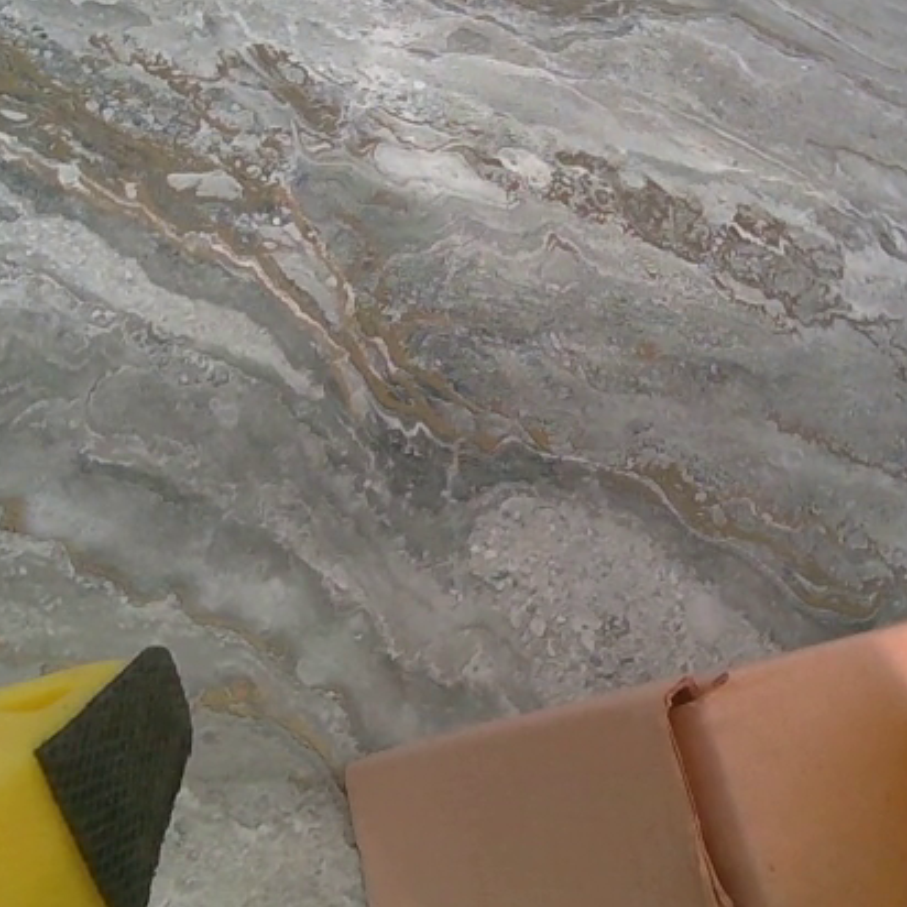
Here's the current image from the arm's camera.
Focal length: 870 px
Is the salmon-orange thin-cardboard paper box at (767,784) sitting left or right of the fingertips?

Pretty sure it's right.

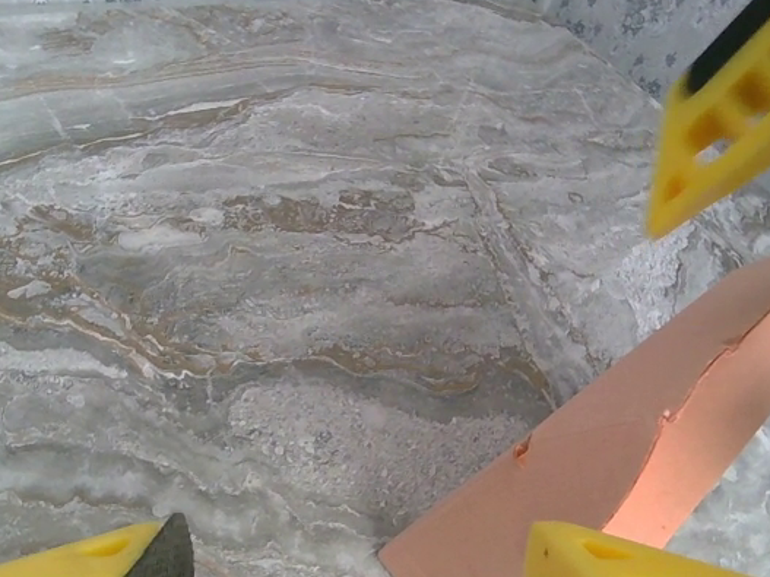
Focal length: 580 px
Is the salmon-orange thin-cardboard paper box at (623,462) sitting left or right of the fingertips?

Pretty sure it's right.

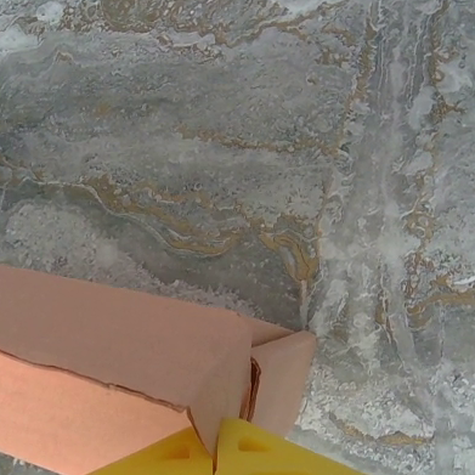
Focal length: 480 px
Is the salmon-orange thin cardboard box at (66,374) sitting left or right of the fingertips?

Pretty sure it's left.

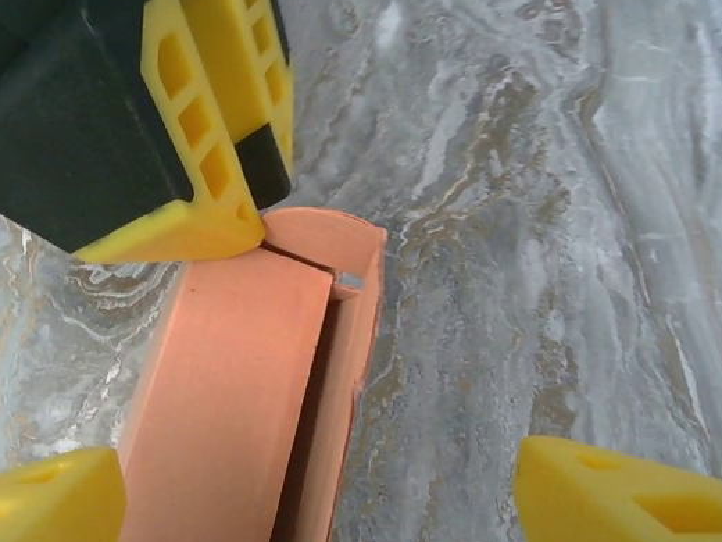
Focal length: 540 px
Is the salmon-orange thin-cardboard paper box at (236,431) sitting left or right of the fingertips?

Pretty sure it's left.

